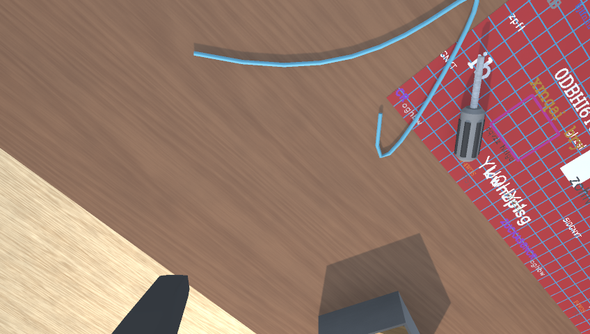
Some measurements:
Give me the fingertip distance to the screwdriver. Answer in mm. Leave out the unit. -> 245
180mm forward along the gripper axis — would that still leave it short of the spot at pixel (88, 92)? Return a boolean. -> True
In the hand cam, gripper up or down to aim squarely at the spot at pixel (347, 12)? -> up
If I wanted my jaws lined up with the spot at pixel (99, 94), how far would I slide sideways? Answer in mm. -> 199 to the left
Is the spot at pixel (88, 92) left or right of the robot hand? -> left
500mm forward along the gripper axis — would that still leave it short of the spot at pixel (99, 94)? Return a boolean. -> False
